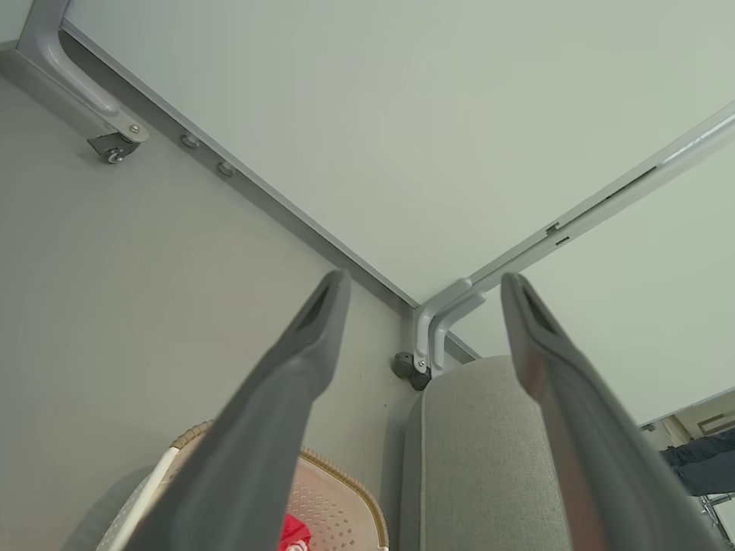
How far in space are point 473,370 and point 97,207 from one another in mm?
695

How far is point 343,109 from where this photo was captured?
0.72m

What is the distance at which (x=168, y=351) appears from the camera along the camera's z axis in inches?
23.38

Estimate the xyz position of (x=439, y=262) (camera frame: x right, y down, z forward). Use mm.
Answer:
(183, -35, 932)

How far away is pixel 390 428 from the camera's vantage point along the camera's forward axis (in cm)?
81.0

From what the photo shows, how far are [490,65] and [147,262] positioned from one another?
0.68 m

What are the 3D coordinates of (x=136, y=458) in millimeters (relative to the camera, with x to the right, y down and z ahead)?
(-283, 227, 497)

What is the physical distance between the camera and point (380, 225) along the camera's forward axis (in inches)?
34.64

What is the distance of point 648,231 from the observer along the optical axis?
2.667 ft

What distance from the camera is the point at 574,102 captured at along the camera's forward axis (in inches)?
26.05

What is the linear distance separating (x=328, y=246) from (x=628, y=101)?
2.438ft

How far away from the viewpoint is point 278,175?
0.83 meters

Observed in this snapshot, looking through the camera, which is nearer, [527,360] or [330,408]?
[527,360]

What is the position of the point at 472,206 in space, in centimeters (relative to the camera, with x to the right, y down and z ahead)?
(23.8, -15.8, 82.5)

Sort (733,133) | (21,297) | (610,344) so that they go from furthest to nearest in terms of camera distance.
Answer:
(610,344) > (733,133) > (21,297)

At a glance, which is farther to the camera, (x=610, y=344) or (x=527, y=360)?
(x=610, y=344)

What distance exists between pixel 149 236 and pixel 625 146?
918mm

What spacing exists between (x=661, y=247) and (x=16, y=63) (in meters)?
1.32

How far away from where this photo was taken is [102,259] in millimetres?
600

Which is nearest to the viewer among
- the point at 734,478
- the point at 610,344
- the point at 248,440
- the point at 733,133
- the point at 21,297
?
the point at 248,440

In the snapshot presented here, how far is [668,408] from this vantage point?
1.23 m

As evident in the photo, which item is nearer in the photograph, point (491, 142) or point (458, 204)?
point (491, 142)

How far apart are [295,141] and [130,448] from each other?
578 mm
